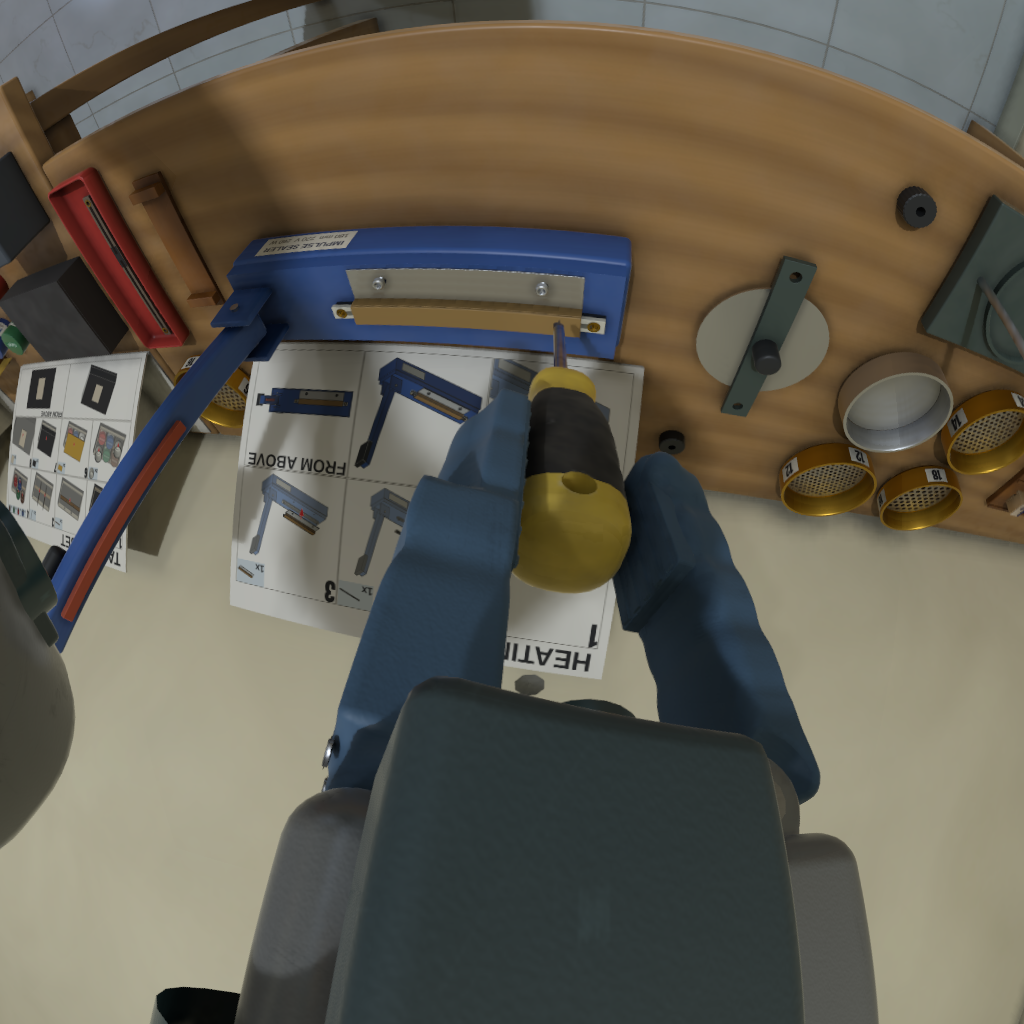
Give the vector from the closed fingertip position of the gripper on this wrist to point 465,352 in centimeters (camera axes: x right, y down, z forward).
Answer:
(-4.6, -13.3, 31.3)

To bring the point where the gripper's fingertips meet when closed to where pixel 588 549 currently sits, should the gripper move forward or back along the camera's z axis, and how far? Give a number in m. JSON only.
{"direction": "back", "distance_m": 0.036}

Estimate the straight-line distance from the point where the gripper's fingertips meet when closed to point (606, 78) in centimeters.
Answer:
26.3

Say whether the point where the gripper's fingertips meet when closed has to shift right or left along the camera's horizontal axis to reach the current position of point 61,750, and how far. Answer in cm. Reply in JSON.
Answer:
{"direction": "left", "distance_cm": 8.7}

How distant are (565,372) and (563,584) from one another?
0.307 feet

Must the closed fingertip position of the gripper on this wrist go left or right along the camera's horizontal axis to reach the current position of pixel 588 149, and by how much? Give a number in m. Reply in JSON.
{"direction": "right", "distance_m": 0.050}

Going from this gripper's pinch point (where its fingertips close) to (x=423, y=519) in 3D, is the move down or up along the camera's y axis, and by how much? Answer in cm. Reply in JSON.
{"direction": "down", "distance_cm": 2.2}

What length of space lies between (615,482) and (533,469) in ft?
0.070

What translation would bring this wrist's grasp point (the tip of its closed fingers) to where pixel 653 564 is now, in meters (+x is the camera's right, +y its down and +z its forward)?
(0.033, 0.034, -0.032)

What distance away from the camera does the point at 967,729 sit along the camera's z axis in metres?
0.432

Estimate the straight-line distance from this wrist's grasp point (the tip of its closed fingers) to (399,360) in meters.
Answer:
0.364

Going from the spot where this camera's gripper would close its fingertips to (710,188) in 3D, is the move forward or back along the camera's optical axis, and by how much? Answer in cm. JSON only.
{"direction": "forward", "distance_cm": 12.6}

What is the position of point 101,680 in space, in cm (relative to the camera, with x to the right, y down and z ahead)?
(-59.5, 24.4, 51.7)

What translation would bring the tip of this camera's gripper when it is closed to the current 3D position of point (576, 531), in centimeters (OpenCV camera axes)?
(1.3, 2.5, -3.8)

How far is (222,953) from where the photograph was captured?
1.164ft

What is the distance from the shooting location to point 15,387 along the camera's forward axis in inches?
25.35

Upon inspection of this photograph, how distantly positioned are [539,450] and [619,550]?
3.4cm

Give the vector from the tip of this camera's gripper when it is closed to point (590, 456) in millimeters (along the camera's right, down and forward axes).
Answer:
(19, 6, -20)

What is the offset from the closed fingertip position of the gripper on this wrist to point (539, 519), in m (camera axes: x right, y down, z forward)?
(0.005, 0.023, -0.037)

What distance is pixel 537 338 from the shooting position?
1.204 feet
